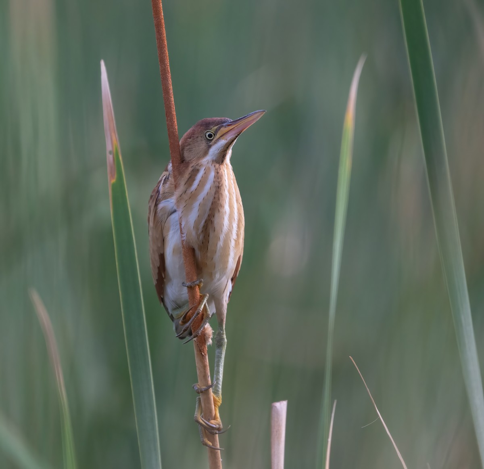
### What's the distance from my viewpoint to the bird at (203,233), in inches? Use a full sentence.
The distance from the camera to the bird at (203,233) is 25.8 inches.

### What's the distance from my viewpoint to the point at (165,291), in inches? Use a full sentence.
The distance from the camera to the point at (165,291) is 29.6 inches.

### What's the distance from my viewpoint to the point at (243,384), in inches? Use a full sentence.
The distance from the camera to the point at (243,384) is 30.6 inches.

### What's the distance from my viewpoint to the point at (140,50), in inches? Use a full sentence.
The distance from the camera to the point at (140,50) is 31.8 inches.

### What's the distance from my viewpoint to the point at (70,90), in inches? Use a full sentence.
The distance from the camera to the point at (70,90) is 30.5 inches.

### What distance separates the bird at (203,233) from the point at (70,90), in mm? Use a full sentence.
The distance separating the bird at (203,233) and the point at (70,90) is roughly 226 millimetres.

